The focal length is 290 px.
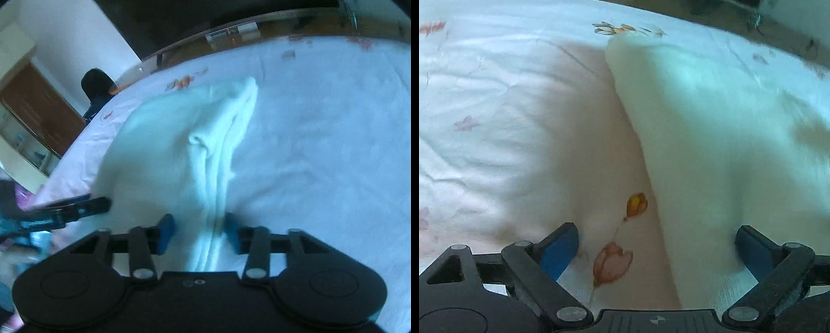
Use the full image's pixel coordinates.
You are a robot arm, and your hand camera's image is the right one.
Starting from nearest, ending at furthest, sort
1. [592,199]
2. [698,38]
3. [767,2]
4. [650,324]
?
[650,324]
[592,199]
[698,38]
[767,2]

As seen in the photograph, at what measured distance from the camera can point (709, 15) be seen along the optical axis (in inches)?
31.32

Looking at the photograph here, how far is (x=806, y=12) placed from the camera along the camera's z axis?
97.9cm

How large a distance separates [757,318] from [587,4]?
42.4 centimetres

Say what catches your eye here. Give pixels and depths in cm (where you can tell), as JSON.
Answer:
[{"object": "floral bedsheet", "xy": [461, 93], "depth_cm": 18.5}, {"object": "small white garment", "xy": [720, 139]}]

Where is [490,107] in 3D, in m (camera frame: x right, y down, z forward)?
(-0.095, -0.040, 0.188)

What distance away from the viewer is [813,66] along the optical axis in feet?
1.525

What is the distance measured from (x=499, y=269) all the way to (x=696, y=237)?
98mm

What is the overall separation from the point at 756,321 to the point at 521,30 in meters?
0.309

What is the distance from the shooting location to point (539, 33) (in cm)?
27.2

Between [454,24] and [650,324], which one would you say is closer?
[650,324]

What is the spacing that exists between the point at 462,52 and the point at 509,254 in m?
0.214

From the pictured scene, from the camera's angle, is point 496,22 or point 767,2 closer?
point 496,22

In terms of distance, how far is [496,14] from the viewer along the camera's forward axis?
291 millimetres

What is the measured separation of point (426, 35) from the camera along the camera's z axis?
23.3cm

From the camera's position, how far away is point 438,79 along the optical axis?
189 millimetres

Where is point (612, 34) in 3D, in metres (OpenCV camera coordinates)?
(-0.016, -0.148, 0.306)

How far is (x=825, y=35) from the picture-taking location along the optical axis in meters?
1.036
